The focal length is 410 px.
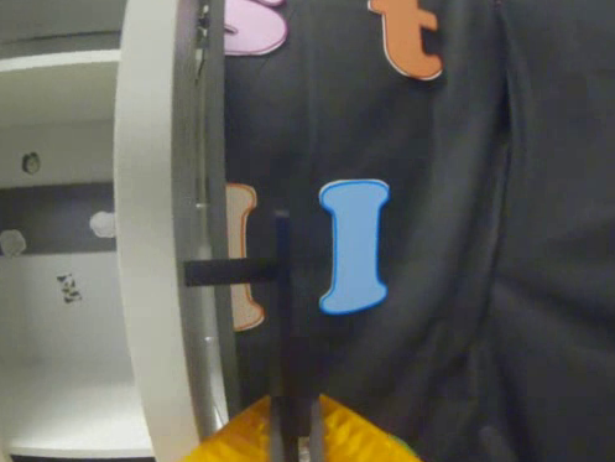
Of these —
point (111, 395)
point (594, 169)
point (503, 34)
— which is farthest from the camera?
point (503, 34)

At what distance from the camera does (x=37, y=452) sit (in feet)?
0.901

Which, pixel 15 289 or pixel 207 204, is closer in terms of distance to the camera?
pixel 207 204

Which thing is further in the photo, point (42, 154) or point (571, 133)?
point (571, 133)

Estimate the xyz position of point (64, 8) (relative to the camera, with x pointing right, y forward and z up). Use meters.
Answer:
(-0.303, 0.354, 0.325)

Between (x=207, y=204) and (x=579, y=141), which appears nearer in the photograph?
(x=207, y=204)

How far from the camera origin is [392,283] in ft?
2.572

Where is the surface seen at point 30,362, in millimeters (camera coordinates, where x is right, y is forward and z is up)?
(-394, 434, -212)

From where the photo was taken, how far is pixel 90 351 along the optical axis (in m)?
0.467

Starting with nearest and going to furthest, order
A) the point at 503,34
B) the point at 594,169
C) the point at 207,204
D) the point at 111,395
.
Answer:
the point at 207,204 < the point at 111,395 < the point at 594,169 < the point at 503,34

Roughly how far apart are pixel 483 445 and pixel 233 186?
1.028 m

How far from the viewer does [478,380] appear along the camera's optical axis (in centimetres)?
88.6

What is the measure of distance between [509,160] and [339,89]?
43.4 centimetres

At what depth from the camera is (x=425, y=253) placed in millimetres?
785

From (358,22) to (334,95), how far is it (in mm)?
208

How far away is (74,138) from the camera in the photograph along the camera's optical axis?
1.435 feet

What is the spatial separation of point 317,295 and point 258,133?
34.7 cm

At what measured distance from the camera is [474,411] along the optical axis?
0.895 m

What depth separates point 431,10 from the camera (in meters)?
0.761

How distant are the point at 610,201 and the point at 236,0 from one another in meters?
0.795

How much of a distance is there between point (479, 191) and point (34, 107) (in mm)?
811

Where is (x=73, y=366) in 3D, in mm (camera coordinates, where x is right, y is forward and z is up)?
(-328, 456, -215)

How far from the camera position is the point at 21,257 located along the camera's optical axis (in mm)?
426
